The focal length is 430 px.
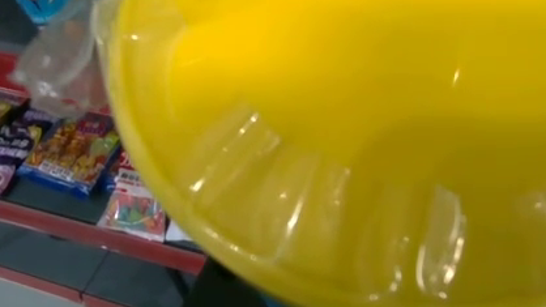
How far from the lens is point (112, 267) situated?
1.202 m

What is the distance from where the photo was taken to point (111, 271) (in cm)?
119.6

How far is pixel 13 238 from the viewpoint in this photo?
129.7 cm

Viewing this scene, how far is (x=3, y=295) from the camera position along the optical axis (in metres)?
1.271

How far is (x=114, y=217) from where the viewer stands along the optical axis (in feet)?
2.630

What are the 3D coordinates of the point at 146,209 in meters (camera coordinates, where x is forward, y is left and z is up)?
(0.790, 0.219, -0.100)

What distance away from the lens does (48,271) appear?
4.020 ft

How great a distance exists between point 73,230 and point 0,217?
167mm

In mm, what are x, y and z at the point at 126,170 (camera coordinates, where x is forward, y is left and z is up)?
(826, 265, -32)

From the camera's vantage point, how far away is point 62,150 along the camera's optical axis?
87.9 centimetres

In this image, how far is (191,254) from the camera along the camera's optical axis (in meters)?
0.763

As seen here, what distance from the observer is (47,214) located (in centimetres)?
83.5

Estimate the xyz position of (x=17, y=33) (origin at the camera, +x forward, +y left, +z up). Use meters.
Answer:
(0.457, 0.245, 0.116)
